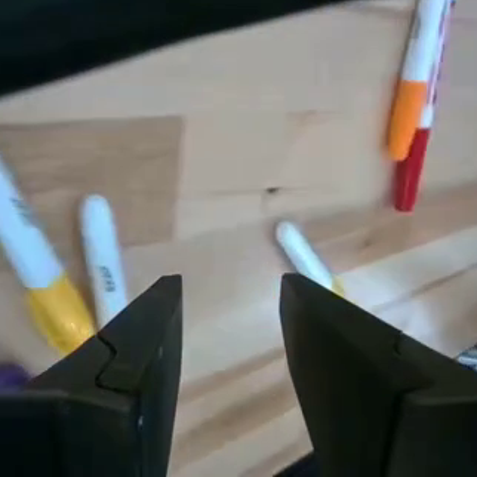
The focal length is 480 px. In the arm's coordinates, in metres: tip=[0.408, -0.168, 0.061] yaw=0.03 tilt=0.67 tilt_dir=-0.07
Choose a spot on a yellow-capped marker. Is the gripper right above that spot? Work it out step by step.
Yellow-capped marker: pixel (19, 246)
Going straight down, the gripper lands at: (109, 217)
Offset right in the picture: about -0.029 m
Offset up in the picture: about -0.001 m
Picture right, in the arm's axes = (cos(yaw), sin(yaw)) = (cos(0.03), sin(0.03)) = (1.000, 0.030)
Picture up, in the arm's axes = (-sin(yaw), cos(yaw)) = (-0.030, 1.000)
Move = offset right * picture right + offset up * picture up = -0.029 * (1.000, 0.030) + (-0.001) * (-0.030, 1.000) = (-0.029, -0.002) m
New position = tip + move = (0.408, -0.168) + (-0.029, -0.002) = (0.379, -0.170) m
Distance to move = sqrt((-0.029)^2 + (-0.002)^2) = 0.029 m
Lined up (within 0.02 m)? 0.029 >= 0.02, so no
